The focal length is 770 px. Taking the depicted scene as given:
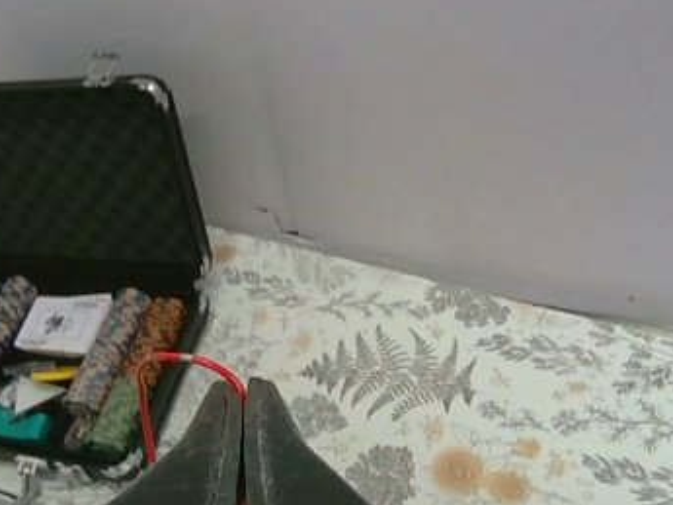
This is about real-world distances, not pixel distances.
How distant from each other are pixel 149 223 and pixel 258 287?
130 millimetres

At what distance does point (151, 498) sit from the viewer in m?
0.084

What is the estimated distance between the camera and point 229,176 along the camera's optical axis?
804 millimetres

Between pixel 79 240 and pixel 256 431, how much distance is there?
0.722m

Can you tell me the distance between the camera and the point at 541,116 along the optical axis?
1.954ft

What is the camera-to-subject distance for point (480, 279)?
0.736 metres

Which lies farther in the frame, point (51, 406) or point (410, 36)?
point (51, 406)

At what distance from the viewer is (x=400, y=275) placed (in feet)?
2.514

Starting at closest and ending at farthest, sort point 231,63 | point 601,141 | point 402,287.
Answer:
point 601,141, point 231,63, point 402,287

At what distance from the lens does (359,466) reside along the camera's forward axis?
2.065 feet

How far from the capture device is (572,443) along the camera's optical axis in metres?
0.616

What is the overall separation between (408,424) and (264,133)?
302 millimetres

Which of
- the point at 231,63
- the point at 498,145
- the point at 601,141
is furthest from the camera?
the point at 231,63

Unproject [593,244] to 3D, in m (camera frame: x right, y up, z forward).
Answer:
(0.211, 0.005, 0.661)

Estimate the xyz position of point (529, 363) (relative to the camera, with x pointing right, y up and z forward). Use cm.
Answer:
(16.4, -9.6, 67.3)

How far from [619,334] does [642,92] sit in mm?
224

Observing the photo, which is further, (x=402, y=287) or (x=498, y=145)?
(x=402, y=287)

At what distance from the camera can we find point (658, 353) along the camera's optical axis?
2.164ft

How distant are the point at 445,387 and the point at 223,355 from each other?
213 millimetres

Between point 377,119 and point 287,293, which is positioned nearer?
point 377,119

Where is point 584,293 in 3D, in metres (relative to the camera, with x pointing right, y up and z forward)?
(0.216, -0.037, 0.701)

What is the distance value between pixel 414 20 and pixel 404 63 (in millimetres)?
39

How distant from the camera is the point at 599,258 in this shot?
0.669m
